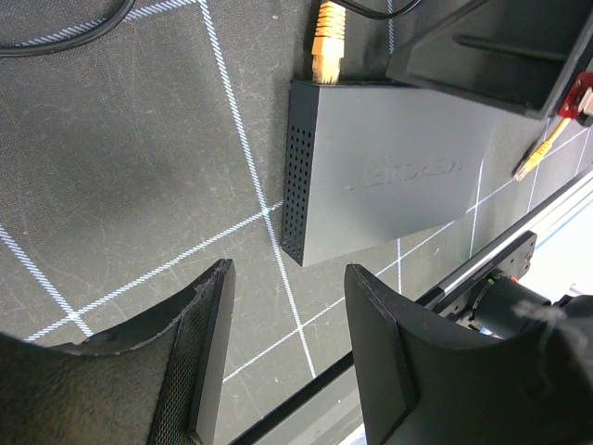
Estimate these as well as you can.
How far does pixel x=531, y=128 lie from the point of view of this shot? 34.4 cm
Please estimate how far pixel x=220, y=227 lies from pixel x=510, y=80. 15.4 cm
How far away from the viewer does pixel x=510, y=80 sit? 15.7 cm
From the camera's viewpoint, is pixel x=220, y=227 closer in than pixel x=195, y=78? no
